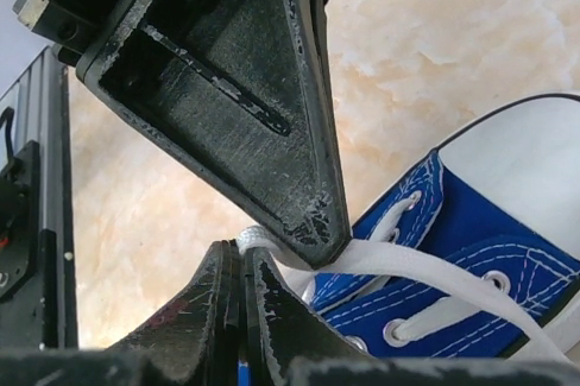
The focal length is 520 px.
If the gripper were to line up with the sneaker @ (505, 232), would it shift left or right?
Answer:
From what I can see, right.
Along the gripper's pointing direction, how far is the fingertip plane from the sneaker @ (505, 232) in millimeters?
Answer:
15 mm or so.
